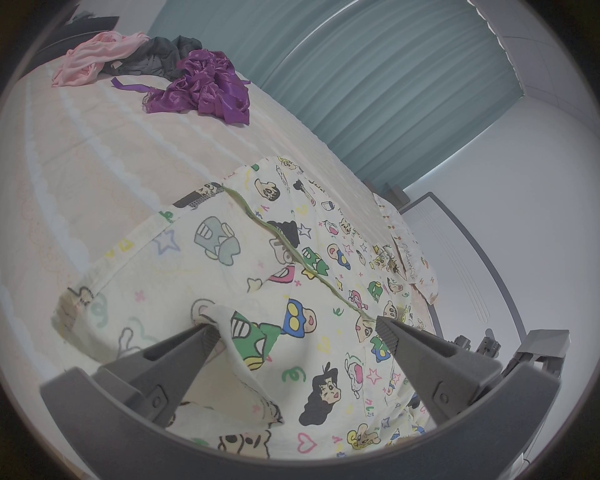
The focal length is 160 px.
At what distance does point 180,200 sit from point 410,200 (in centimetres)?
170.4

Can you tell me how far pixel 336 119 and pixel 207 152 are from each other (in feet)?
4.521

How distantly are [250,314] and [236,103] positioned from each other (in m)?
0.405

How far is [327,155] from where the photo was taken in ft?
2.697

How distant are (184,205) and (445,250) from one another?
1298 mm

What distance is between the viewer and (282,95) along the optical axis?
1.043m

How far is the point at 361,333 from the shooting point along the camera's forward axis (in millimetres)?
196

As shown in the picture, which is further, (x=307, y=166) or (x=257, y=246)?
(x=307, y=166)

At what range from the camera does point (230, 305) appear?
0.116 meters

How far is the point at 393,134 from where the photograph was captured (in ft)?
3.800

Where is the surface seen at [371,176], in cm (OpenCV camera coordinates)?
(73.9, -64.6, 148.9)

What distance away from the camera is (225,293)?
118mm

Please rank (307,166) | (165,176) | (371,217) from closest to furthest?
1. (165,176)
2. (307,166)
3. (371,217)

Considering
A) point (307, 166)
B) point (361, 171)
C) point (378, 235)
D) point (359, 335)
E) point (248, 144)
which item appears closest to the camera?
point (359, 335)

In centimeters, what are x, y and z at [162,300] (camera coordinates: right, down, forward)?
(-9.0, 4.0, 8.3)

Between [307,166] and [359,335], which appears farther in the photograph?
[307,166]

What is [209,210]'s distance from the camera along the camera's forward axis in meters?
0.147

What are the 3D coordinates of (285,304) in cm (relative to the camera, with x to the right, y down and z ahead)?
(-1.2, 6.2, 15.0)

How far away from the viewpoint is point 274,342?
0.394ft

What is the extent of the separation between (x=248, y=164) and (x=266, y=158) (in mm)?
48

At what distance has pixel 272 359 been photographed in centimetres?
11.1

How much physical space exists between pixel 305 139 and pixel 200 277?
2.451 ft
